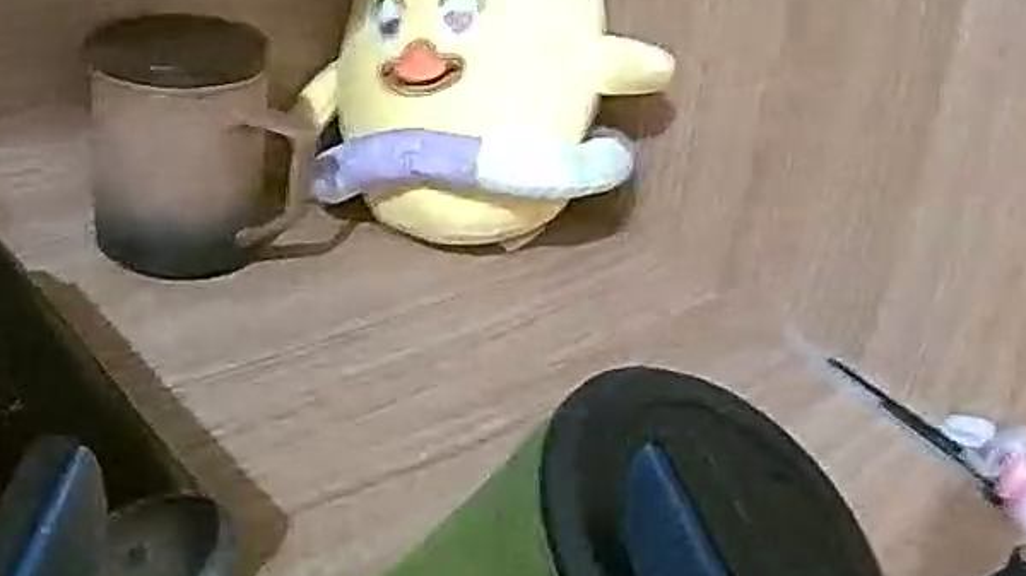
**A puck slides from the brown mug horizontally toward the left border of the image. Will it go over the image's central vertical line?**
No.

**To touch the yellow plush chick and then the brown mug, should the gripper travel to the left or right?**
Left.

**Poking the black cylinder seen at [47, 404] so it drifts away from the yellow plush chick: left or right side, as the camera sees it?**
Right.

**Would lifting the black cylinder seen at [47, 404] straight up in the picture leave it on the right side of the image?**
No.

**Sorting objects by depth in ascending order, with depth measured from the camera, which comes first, the black cylinder seen at [47, 404] or the yellow plush chick?**
The black cylinder.

